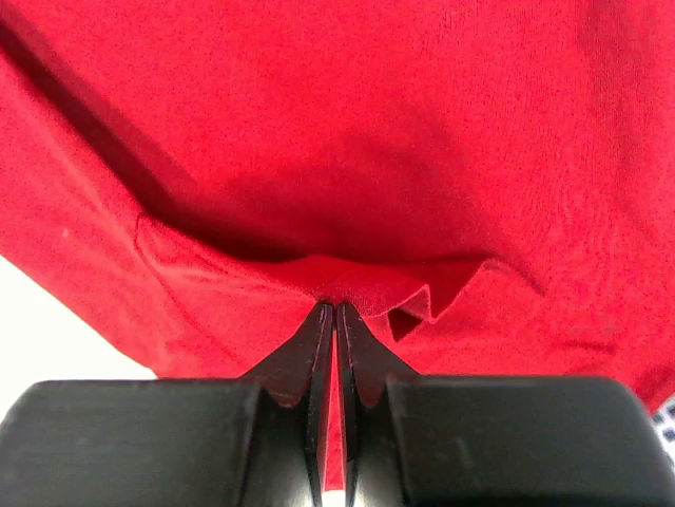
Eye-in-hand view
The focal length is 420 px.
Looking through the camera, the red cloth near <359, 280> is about 19 cm away.
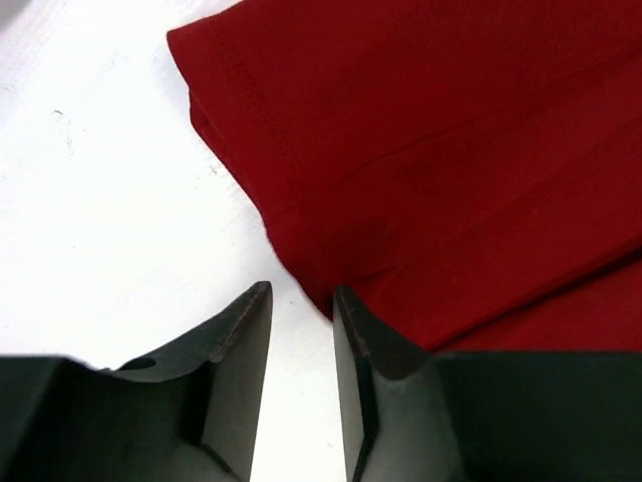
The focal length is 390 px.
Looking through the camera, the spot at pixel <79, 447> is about 4 cm away.
